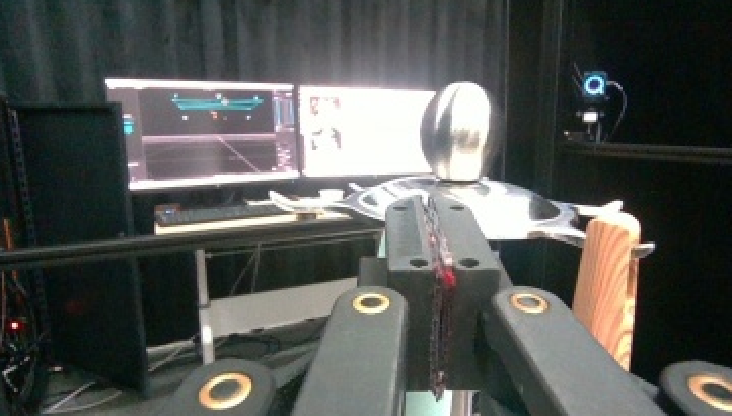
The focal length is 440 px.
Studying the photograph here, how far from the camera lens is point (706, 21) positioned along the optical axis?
108.0 cm

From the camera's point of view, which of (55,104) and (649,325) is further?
(55,104)

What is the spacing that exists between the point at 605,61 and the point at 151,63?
1659 mm

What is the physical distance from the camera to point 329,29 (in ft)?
6.727

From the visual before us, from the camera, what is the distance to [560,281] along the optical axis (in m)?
1.502

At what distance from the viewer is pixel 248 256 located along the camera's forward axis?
191.2cm

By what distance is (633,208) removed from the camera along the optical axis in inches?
50.78

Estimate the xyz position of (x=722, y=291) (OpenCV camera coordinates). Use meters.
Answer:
(0.924, 0.215, 1.089)

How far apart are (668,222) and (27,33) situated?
2184 mm

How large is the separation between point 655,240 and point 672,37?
0.560 meters

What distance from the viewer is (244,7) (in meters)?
1.888

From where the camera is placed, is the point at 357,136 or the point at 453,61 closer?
the point at 357,136

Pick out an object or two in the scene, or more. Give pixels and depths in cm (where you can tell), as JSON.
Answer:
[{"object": "dark cabinet", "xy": [76, 240]}, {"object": "desk", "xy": [228, 222]}, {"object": "keyboard", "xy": [201, 214], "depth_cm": 144.9}]

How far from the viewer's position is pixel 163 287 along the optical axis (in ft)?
6.485

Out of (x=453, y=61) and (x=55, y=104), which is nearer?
(x=55, y=104)

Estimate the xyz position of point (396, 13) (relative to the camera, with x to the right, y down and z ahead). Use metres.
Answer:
(0.151, -0.954, 2.176)

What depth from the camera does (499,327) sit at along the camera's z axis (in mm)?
70

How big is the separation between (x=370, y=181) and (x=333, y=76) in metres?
0.576
